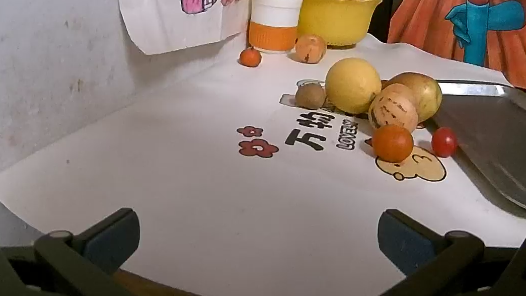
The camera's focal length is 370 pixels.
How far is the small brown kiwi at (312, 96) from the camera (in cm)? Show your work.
Real size ≈ 3.1 cm
Endpoints: (295, 96), (325, 96)
Size in pixels = 325 - 295 = 30 px
Distance = focal length · real size / size in pixels = 370 · 3.1 / 30 = 38.2 cm
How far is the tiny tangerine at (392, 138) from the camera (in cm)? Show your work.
Real size ≈ 3.0 cm
Endpoints: (392, 124), (392, 162)
Size in pixels = 162 - 124 = 38 px
Distance = focal length · real size / size in pixels = 370 · 3.0 / 38 = 29.2 cm
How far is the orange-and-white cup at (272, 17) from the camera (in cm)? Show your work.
Real size ≈ 7.5 cm
Endpoints: (251, 16), (298, 19)
Size in pixels = √((298 - 251)² + (19 - 16)²) = 47 px
Distance = focal length · real size / size in pixels = 370 · 7.5 / 47 = 59.0 cm
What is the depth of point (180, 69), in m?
0.417
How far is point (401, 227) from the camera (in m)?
0.117
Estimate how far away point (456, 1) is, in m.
0.893
